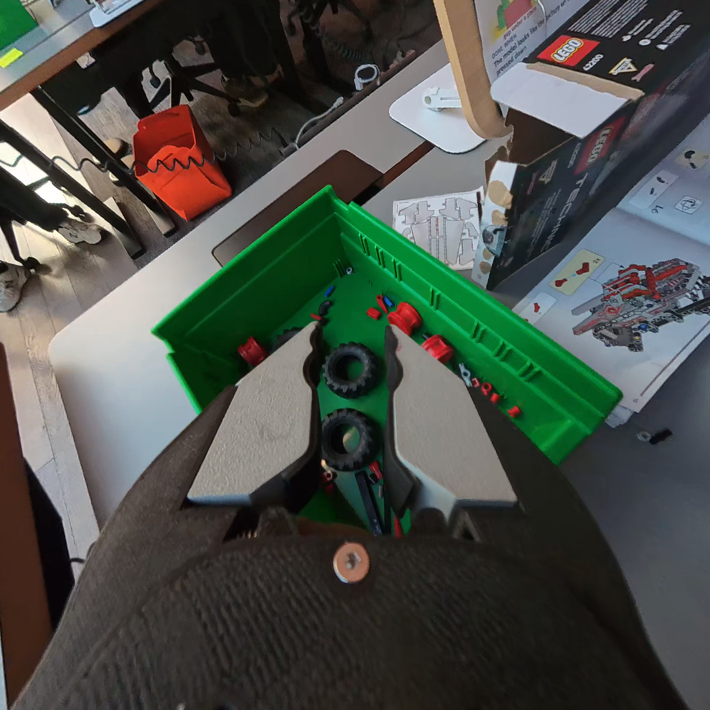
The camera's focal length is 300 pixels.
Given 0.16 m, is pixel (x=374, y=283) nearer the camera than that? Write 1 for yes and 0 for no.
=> 0
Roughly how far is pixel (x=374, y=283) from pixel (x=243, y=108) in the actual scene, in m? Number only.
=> 2.185
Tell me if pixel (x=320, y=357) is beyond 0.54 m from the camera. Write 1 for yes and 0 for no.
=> 0
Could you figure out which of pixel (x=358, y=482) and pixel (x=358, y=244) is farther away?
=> pixel (x=358, y=244)
